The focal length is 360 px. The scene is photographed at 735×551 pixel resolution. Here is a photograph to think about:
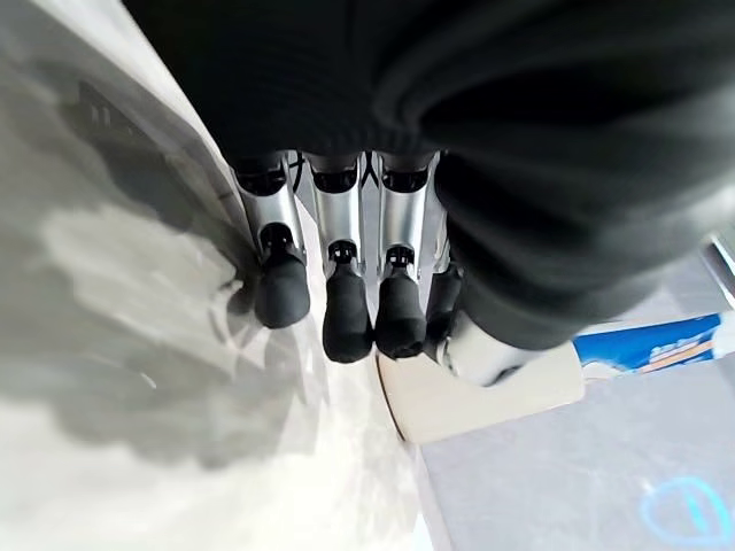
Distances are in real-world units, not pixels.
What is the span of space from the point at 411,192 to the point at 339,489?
0.124 meters

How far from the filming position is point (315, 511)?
0.419 feet

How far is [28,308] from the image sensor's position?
60 millimetres

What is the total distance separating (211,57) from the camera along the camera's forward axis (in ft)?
0.183

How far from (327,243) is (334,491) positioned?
0.332 ft

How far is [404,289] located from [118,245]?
0.089 meters

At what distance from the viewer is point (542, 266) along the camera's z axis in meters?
0.063

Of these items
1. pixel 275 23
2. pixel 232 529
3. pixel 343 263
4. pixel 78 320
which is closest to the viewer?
pixel 275 23

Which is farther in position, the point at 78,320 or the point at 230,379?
the point at 230,379

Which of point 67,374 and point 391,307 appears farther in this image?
point 391,307

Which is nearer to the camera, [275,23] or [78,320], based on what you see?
[275,23]

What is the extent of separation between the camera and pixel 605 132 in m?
0.043

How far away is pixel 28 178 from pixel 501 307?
0.097m

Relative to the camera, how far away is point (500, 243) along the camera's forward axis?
0.214 ft

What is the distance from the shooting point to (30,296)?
0.061 meters

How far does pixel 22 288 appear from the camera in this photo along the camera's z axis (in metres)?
0.061

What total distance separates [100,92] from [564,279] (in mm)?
118

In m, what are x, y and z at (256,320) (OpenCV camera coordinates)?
(-0.041, 0.008, 0.122)

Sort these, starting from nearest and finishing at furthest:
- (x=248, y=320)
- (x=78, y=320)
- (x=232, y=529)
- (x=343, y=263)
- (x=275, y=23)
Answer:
(x=275, y=23) → (x=78, y=320) → (x=232, y=529) → (x=248, y=320) → (x=343, y=263)

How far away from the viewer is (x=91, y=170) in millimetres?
82

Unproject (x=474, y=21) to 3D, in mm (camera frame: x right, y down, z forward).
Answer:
(11, -31, 40)

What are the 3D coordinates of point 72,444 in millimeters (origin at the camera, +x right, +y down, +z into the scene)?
(-51, 25, 60)

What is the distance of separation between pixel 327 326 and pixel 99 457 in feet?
0.244
